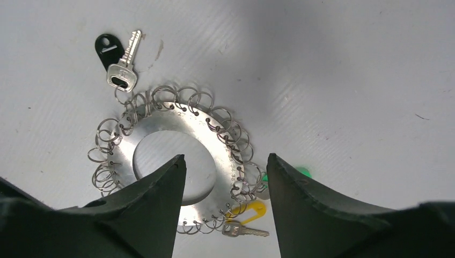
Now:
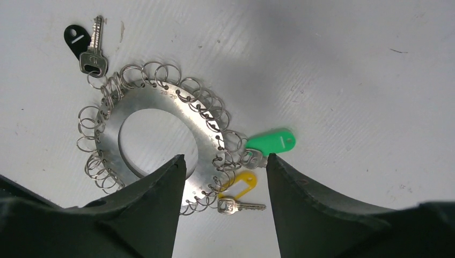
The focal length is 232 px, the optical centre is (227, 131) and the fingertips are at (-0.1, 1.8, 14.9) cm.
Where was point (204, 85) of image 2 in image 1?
[235, 117]
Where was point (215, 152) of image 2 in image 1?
[234, 181]
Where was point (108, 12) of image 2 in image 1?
[148, 28]
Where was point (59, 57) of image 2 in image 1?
[84, 63]
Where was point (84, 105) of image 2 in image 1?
[103, 116]
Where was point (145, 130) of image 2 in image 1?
[164, 150]
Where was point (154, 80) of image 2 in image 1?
[185, 105]
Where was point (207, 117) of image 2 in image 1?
[232, 148]
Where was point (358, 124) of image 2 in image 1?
[370, 173]
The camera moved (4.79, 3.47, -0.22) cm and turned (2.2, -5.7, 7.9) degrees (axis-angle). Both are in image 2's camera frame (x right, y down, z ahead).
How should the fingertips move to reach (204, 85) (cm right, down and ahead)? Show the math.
Same point in image 1: (235, 117)
Lens distortion: small
Without the rotation = (235, 117) rotated by (-2.2, 5.7, -7.9) degrees = (257, 123)
Shift in x = 257 - 204 = 53 px
Pixels from centre = 257 - 227 = 30 px
Depth = (focal length · move right - pixels from centre · move ahead) / shift = (232 · 4.79 - 30 · (-0.22)) / 53 = (1111.28 - (-6.6)) / 53 = 1117.88 / 53 = 21.1 cm
Right of the camera = (x - centre x) · depth / focal length = (204 - 227) · 21.1 / 232 = -2.1 cm
Down from the camera = (y - centre y) · depth / focal length = (85 - 131) · 21.1 / 232 = -4.2 cm
Offset = (right, down, depth) - fingertips = (-2.1, -4.2, 21.1) - (-0.1, 1.8, 14.9) = (-2.0, -6.0, 6.2) cm
Between the fingers? no
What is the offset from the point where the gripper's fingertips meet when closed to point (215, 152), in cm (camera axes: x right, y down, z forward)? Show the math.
Same point in image 1: (234, 181)
Lens distortion: small
Without the rotation = (234, 181) rotated by (-2.2, 5.7, -7.9) degrees = (265, 188)
Shift in x = 265 - 215 = 50 px
Pixels from centre = 265 - 227 = 38 px
Depth = (focal length · move right - pixels from centre · move ahead) / shift = (232 · 4.79 - 38 · (-0.22)) / 50 = (1111.28 - (-8.36)) / 50 = 1119.64 / 50 = 22.4 cm
Right of the camera = (x - centre x) · depth / focal length = (215 - 227) · 22.4 / 232 = -1.2 cm
Down from the camera = (y - centre y) · depth / focal length = (152 - 131) · 22.4 / 232 = 2.0 cm
Offset = (right, down, depth) - fingertips = (-1.2, 2.0, 22.4) - (-0.1, 1.8, 14.9) = (-1.1, 0.2, 7.5) cm
Between the fingers? no
